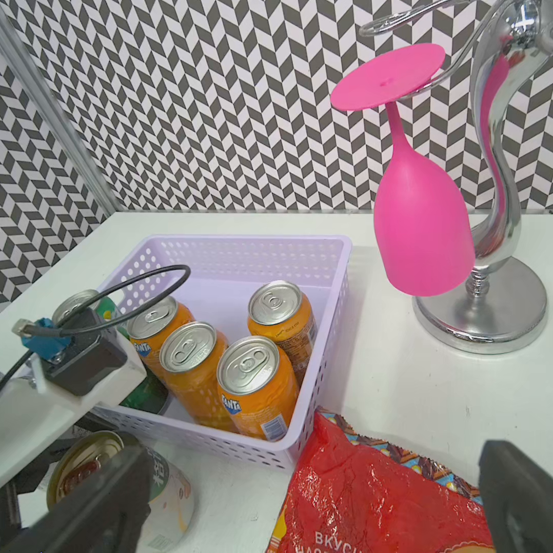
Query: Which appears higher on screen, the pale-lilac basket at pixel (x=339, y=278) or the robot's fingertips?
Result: The pale-lilac basket at pixel (x=339, y=278)
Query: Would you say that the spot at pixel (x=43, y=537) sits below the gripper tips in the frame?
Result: Yes
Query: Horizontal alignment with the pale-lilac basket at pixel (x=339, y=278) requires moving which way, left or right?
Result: Right
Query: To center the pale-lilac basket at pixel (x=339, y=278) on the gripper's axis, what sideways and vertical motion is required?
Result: Right by 54 millimetres / down by 107 millimetres
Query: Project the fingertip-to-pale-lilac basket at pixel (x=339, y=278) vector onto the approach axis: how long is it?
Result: Approximately 277 millimetres
